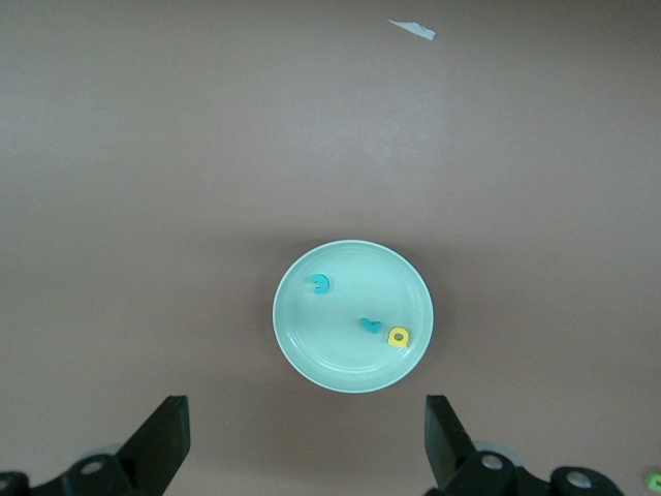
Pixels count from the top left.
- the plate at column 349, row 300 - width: 19.6 centimetres
